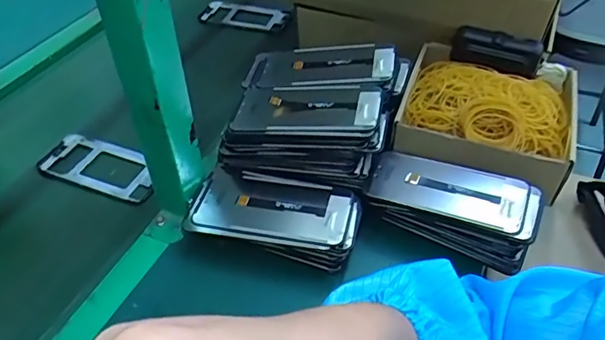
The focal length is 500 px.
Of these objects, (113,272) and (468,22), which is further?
(468,22)

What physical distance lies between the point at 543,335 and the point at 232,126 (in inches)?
13.74

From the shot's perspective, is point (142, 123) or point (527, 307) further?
point (142, 123)

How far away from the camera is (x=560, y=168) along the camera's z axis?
20.86 inches

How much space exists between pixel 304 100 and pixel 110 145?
28.6cm

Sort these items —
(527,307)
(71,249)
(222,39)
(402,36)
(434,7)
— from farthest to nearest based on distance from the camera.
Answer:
(222,39) > (402,36) > (434,7) > (71,249) > (527,307)

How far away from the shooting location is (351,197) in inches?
20.41

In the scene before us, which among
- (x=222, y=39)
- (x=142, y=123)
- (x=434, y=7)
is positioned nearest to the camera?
(x=142, y=123)

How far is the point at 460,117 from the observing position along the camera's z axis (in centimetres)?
55.5

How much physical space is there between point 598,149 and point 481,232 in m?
1.511

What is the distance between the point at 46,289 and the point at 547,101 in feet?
1.964

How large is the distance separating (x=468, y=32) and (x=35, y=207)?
0.570 metres

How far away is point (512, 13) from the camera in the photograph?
614 millimetres

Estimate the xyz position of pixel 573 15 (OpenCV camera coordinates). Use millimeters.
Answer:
(636, -362, 1180)

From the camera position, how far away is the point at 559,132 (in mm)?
572

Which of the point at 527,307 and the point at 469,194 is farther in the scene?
the point at 469,194

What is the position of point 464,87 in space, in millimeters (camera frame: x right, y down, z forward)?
(185, -94, 573)

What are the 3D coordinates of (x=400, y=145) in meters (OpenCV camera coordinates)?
(0.112, -0.028, 0.575)

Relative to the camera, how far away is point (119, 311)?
478 mm

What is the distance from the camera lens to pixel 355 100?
532mm

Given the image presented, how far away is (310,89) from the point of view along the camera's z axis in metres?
0.551

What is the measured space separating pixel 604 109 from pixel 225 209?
5.669 ft

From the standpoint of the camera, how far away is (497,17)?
2.030 ft
